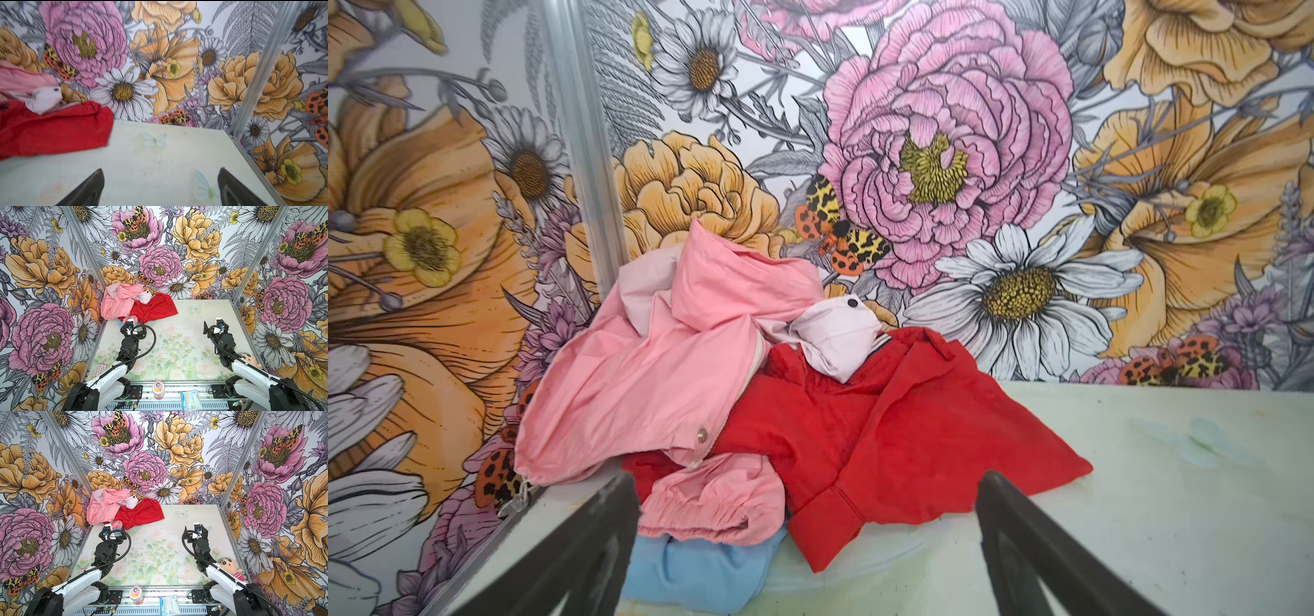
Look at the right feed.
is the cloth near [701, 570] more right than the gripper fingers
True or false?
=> false
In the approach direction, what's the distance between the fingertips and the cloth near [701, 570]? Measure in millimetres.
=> Roughly 84 millimetres.
